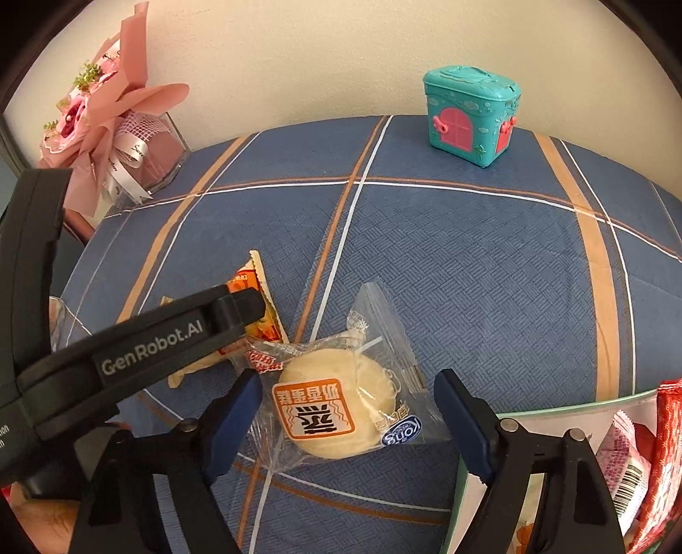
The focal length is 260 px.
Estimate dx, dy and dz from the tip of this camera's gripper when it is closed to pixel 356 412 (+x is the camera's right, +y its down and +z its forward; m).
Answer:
(0.003, 0.008, -0.033)

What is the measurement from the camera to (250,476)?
124 millimetres

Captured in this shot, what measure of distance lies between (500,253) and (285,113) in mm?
373

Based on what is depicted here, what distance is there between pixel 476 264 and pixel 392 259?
0.056 m

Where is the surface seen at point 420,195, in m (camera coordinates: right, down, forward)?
(0.059, -0.083, 0.190)

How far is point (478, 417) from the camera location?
0.074 m

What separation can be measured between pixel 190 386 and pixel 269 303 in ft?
0.304

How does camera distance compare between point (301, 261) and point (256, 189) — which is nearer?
point (301, 261)

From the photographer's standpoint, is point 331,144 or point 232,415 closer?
point 232,415

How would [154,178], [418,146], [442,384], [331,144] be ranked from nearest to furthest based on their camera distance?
[442,384] → [418,146] → [331,144] → [154,178]

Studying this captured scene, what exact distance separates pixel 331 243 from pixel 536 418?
170mm

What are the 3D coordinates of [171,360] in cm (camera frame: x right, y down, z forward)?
(-5.3, 1.8, 6.6)

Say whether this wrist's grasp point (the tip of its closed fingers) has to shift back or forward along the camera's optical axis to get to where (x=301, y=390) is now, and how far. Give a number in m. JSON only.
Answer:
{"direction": "back", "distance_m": 0.029}

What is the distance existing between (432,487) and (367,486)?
0.112 ft

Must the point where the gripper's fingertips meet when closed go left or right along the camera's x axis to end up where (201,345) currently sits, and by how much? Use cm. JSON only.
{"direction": "left", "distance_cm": 4.8}

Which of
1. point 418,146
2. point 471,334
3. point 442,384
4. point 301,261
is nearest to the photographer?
point 442,384

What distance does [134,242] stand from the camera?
279 millimetres

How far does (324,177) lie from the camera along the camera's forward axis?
8.83 inches

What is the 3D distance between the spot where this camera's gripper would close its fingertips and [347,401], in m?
0.033

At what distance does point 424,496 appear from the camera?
0.337 feet

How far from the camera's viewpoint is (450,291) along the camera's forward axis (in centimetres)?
14.9

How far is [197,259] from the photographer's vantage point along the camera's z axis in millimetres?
216

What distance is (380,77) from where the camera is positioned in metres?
0.255

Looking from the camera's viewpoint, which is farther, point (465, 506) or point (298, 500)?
point (298, 500)

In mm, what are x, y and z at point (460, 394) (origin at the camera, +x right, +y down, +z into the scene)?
(43, 36, 88)

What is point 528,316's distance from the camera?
13.1 cm

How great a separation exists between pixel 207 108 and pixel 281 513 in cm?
55.3
